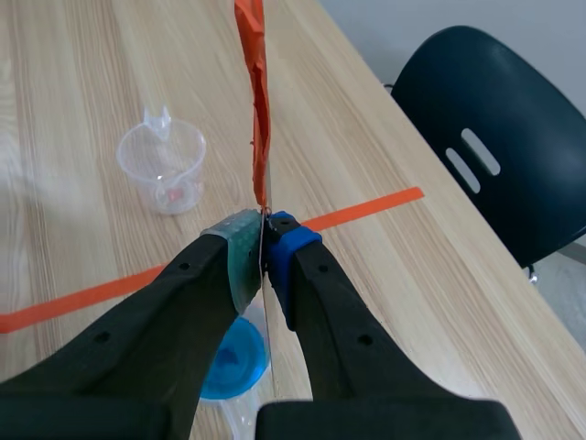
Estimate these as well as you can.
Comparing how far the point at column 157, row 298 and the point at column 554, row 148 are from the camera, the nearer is the point at column 157, row 298.
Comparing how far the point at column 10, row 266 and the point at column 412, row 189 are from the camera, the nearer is the point at column 10, row 266.
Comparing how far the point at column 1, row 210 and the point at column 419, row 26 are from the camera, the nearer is the point at column 1, row 210.
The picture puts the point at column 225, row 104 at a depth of 56.5 cm.
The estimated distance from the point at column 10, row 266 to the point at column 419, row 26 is 110.0 cm.
